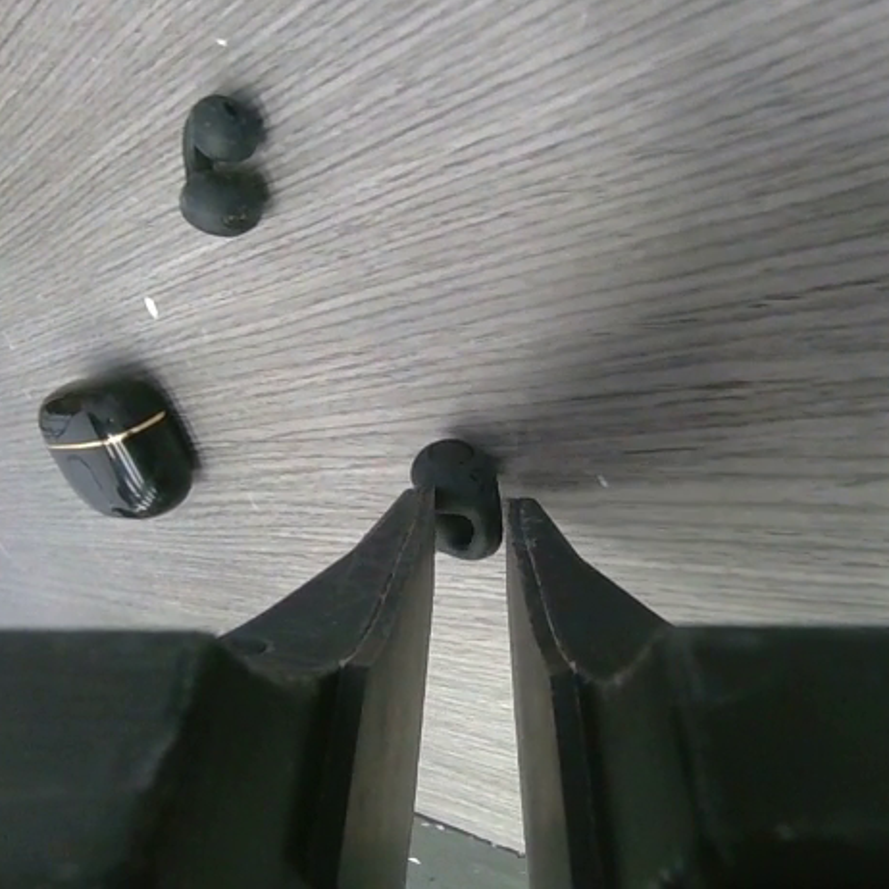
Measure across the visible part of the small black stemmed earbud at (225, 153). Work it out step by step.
Actual size ≈ 2.6 cm
Edge pixels: (221, 235), (228, 97)
Size in pixels = √((228 - 221)² + (235 - 97)²) = 138 px
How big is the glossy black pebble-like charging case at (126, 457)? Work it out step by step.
Actual size ≈ 4.5 cm
Edge pixels: (82, 381), (158, 512)
Size in pixels = √((158 - 82)² + (512 - 381)²) = 151 px
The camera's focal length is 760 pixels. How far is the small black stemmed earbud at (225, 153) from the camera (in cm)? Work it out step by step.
Distance from the camera = focal length · actual size / size in pixels = 760 · 2.6 / 138 = 14.3 cm
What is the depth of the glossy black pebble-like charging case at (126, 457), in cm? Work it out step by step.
Distance from the camera = focal length · actual size / size in pixels = 760 · 4.5 / 151 = 22.6 cm
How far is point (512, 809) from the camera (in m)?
0.222
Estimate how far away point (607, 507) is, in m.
0.145
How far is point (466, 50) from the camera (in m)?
0.117
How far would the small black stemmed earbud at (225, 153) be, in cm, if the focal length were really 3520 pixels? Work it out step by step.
Distance from the camera = focal length · actual size / size in pixels = 3520 · 2.6 / 138 = 66.3 cm
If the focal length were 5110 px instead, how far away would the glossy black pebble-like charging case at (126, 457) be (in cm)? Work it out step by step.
Distance from the camera = focal length · actual size / size in pixels = 5110 · 4.5 / 151 = 152.3 cm
